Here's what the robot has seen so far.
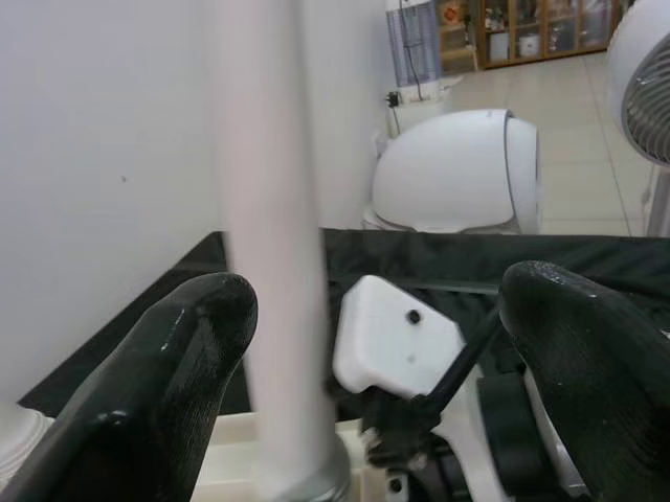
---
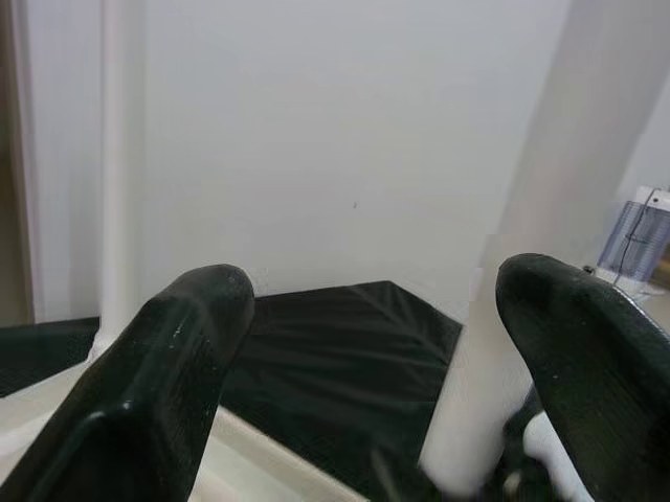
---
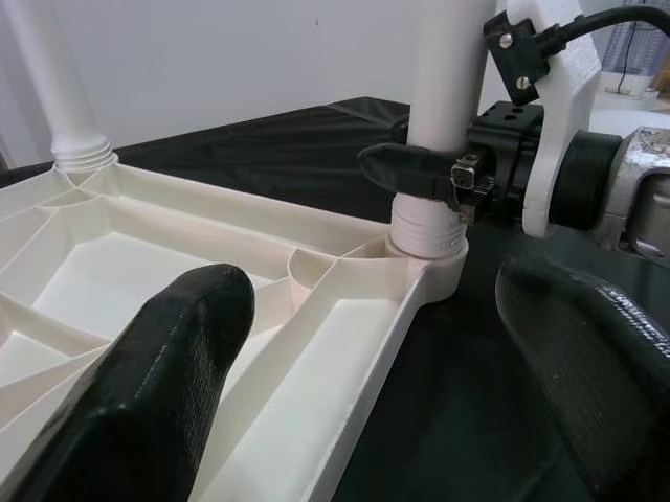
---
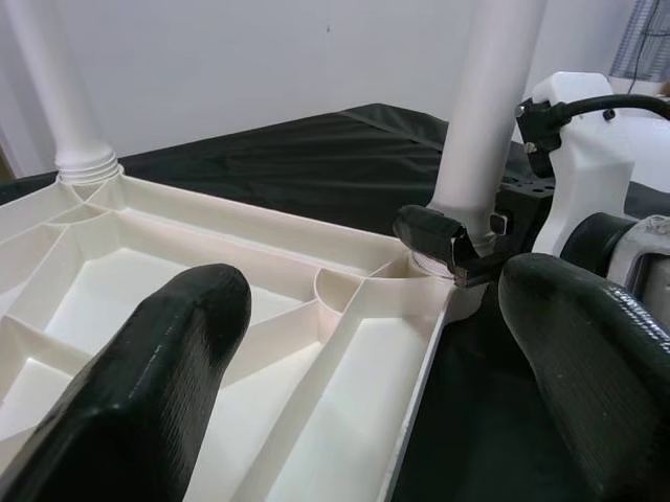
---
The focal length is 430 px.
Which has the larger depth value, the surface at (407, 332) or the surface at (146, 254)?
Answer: The surface at (146, 254).
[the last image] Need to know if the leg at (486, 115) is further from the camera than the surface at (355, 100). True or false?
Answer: False.
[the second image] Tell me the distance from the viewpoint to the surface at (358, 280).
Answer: Around 80.1 cm.
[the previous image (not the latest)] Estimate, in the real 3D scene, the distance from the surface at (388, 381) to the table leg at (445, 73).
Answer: Around 17.3 cm.
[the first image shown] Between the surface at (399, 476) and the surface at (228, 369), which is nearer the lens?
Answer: The surface at (228, 369).
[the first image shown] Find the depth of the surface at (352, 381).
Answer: Around 17.0 cm.
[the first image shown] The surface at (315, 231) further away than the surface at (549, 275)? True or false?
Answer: True.
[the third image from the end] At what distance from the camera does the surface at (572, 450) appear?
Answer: Around 7.3 cm.
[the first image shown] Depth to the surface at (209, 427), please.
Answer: Around 7.6 cm.
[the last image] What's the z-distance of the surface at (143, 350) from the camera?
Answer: Around 6.2 cm.
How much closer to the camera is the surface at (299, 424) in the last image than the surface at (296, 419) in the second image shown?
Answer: 22.0 cm.
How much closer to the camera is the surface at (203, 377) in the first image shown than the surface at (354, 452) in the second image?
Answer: 32.8 cm.
